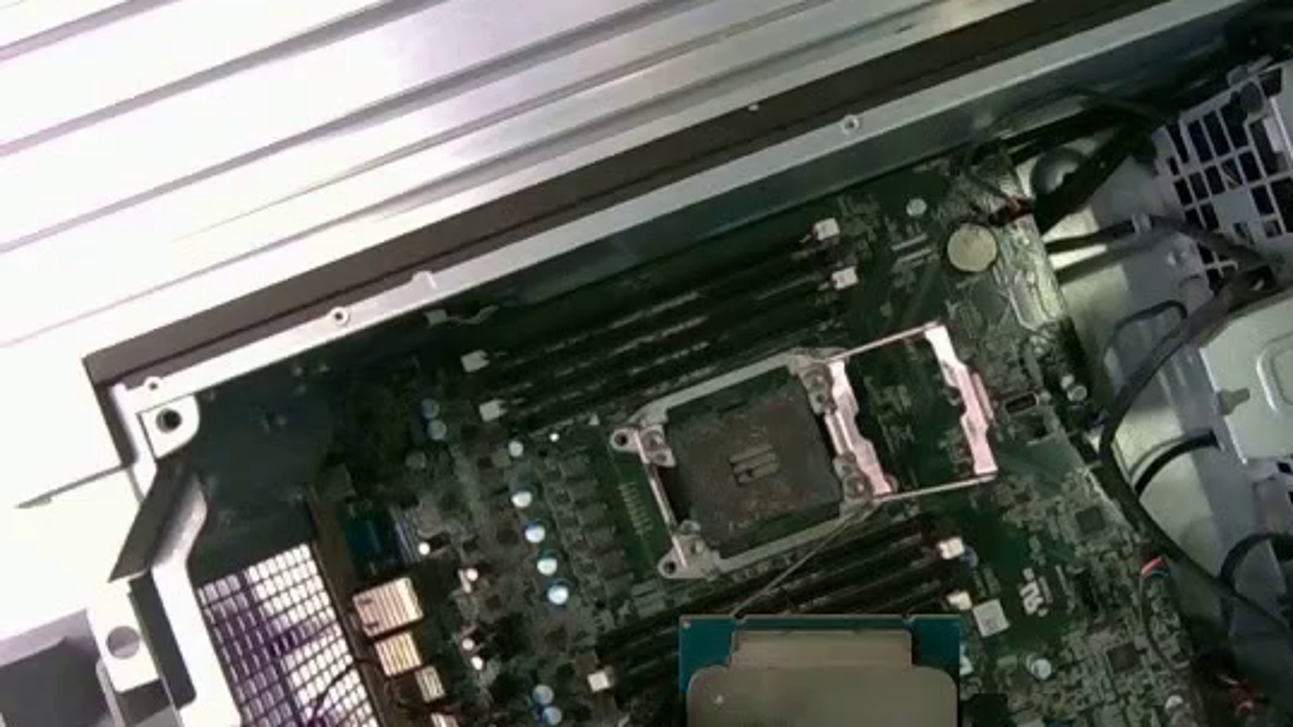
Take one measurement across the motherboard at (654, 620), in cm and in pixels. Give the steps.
Actual size: about 29.5 cm
Endpoints: (392, 700), (1097, 487)
Size in pixels = sqrt((1097 - 392)^2 + (700 - 487)^2) = 736 px
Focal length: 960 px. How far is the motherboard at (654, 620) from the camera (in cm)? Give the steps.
Depth = focal length * actual size / size in pixels = 960 * 29.5 / 736 = 38.5 cm
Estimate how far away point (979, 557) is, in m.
0.392
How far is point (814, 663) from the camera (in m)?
0.150
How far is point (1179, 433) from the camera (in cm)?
40.7
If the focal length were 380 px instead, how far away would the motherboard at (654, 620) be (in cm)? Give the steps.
Depth = focal length * actual size / size in pixels = 380 * 29.5 / 736 = 15.2 cm
